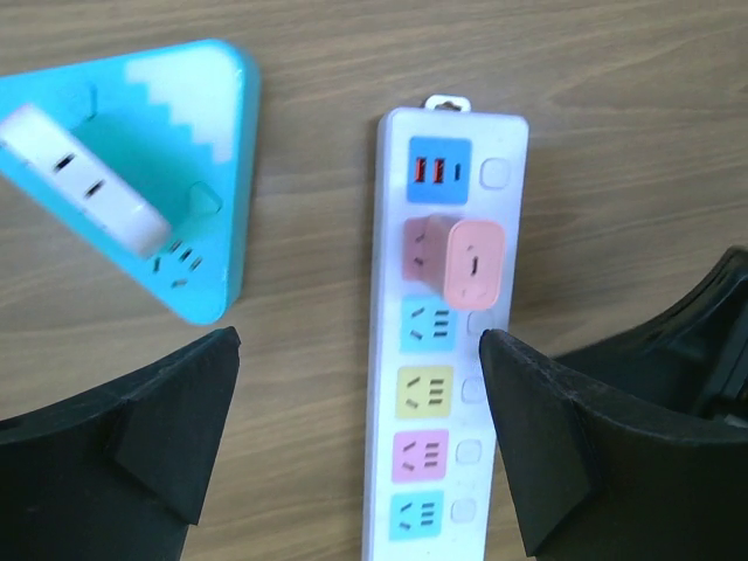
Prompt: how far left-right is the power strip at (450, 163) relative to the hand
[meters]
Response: 0.045 m right to line up with the power strip at (450, 163).

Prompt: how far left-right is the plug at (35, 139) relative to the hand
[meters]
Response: 0.110 m left to line up with the plug at (35, 139).

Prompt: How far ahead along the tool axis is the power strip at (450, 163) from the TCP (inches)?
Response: 4.7 in from the fingertips.

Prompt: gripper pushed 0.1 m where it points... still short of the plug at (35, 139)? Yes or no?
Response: no

